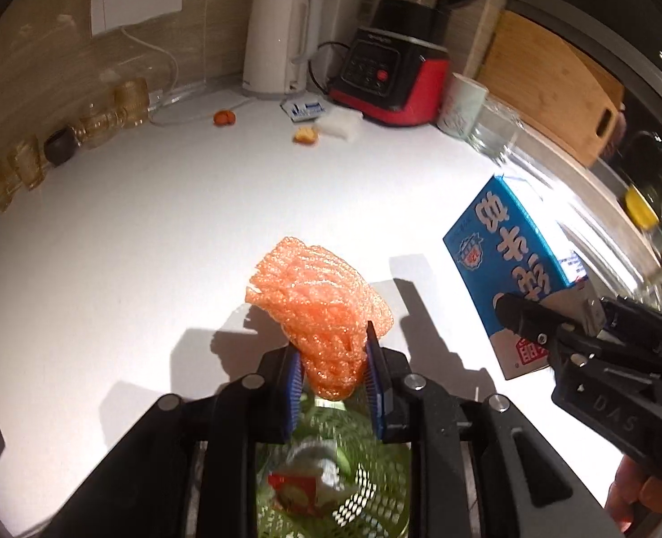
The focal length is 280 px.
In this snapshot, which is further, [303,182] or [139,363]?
[303,182]

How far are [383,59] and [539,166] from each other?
0.43 metres

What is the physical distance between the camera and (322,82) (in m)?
0.55

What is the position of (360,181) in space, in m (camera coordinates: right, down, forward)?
(0.038, -0.115, 0.350)

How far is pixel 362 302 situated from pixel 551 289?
9.7 centimetres

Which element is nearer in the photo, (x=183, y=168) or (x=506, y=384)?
(x=506, y=384)

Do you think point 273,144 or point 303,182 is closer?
point 303,182

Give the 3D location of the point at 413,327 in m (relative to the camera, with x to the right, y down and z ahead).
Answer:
(0.072, 0.052, 0.233)

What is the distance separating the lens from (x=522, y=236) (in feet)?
0.40

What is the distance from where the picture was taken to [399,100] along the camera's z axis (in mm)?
432

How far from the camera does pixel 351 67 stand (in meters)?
0.45

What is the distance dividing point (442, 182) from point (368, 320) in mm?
346

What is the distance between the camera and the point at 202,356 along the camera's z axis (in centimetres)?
18.9

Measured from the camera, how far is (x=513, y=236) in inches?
5.02

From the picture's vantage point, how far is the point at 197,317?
0.679 ft

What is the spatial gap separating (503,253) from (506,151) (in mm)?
496

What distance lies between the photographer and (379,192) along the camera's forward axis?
0.34m
